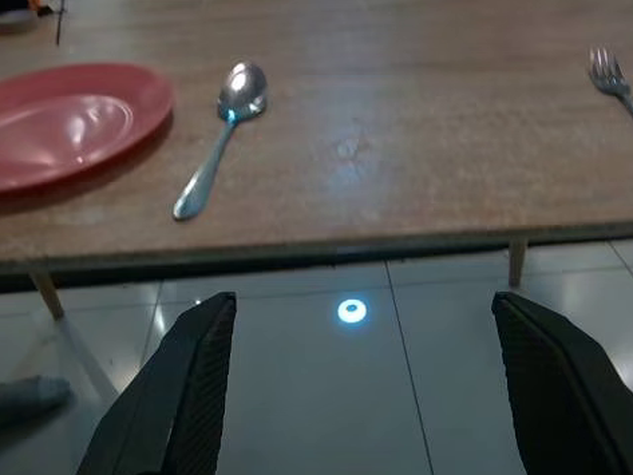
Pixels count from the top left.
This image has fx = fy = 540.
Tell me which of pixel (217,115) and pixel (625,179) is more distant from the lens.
pixel (217,115)
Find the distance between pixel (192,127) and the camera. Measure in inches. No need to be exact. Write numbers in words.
sixteen inches
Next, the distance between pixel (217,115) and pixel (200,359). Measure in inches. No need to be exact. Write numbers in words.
fourteen inches
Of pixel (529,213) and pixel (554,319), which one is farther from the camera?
pixel (529,213)
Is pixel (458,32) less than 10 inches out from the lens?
no
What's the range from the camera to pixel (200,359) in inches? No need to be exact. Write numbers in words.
three inches
